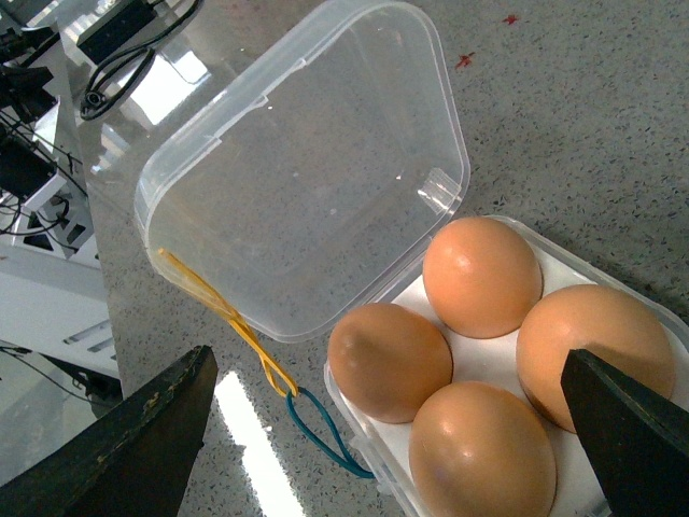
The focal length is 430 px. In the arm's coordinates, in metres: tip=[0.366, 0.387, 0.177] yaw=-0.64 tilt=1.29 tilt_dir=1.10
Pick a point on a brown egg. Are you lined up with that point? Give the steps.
Brown egg: at (379, 366)
Going straight down, the gripper lands at: (436, 419)
Gap right in the image ≈ -0.018 m
Gap up in the image ≈ 0.022 m
Image right, in the arm's axes = (cos(yaw), sin(yaw)) = (cos(-0.64), sin(-0.64)) = (0.802, -0.597)
Image up, in the arm's axes = (-sin(yaw), cos(yaw)) = (0.597, 0.802)
Move = gap right × image right + gap up × image up = -0.018 × (0.802, -0.597) + 0.022 × (0.597, 0.802) = (-0.001, 0.028) m
Goal = tip + move = (0.366, 0.387) + (-0.001, 0.028) = (0.365, 0.415) m
Distance to move = √((-0.001)² + 0.028²) = 0.028 m
Lined up (within 0.02 m)? 0.028 ≥ 0.02, so no
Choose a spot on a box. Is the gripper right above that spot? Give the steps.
Box: at (369, 180)
Going straight down, the gripper lands at: (436, 419)
Gap right in the image ≈ -0.035 m
Gap up in the image ≈ 0.178 m
Image right, in the arm's axes = (cos(yaw), sin(yaw)) = (cos(-0.64), sin(-0.64)) = (0.802, -0.597)
Image up, in the arm's axes = (-sin(yaw), cos(yaw)) = (0.597, 0.802)
Move = gap right × image right + gap up × image up = -0.035 × (0.802, -0.597) + 0.178 × (0.597, 0.802) = (0.078, 0.164) m
Goal = tip + move = (0.366, 0.387) + (0.078, 0.164) = (0.444, 0.551) m
Distance to move = √(0.078² + 0.164²) = 0.182 m
Lined up (within 0.02 m)? 0.182 ≥ 0.02, so no
